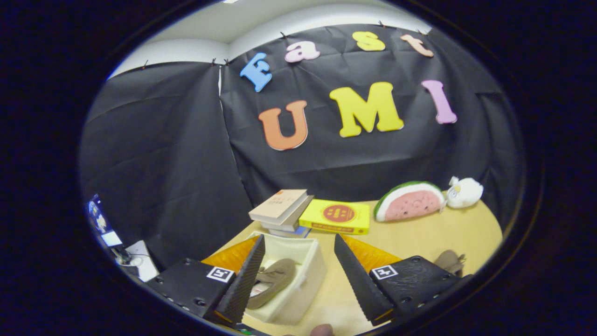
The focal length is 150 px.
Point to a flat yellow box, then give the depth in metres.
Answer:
(336, 216), 0.533 metres

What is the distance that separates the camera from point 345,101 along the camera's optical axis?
719 millimetres

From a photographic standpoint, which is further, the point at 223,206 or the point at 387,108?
the point at 223,206

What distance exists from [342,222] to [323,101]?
2.351ft

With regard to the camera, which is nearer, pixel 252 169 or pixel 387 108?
pixel 387 108

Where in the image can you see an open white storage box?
(301,290)

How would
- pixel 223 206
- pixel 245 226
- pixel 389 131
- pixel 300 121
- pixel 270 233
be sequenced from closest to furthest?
pixel 270 233, pixel 389 131, pixel 300 121, pixel 223 206, pixel 245 226

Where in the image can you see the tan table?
(433,234)

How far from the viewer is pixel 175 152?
2.225 ft

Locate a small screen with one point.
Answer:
(99, 219)

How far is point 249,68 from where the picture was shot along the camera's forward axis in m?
0.807

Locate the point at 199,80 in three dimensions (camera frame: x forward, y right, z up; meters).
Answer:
(0.717, -0.786, 0.781)

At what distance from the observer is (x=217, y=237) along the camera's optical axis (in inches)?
34.06

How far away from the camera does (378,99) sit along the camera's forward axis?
0.647 metres

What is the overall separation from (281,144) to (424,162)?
875mm

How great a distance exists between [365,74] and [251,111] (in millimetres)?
801

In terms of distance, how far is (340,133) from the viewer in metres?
0.782

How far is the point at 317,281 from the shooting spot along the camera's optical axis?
261 mm

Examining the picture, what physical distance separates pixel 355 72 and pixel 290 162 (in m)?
0.753

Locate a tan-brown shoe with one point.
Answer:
[276,276]

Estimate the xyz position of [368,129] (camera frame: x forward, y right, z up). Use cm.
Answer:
(71.9, 34.9, 25.2)

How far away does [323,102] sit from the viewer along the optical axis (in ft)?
2.516

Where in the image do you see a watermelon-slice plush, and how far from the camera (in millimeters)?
(409,201), 441 millimeters
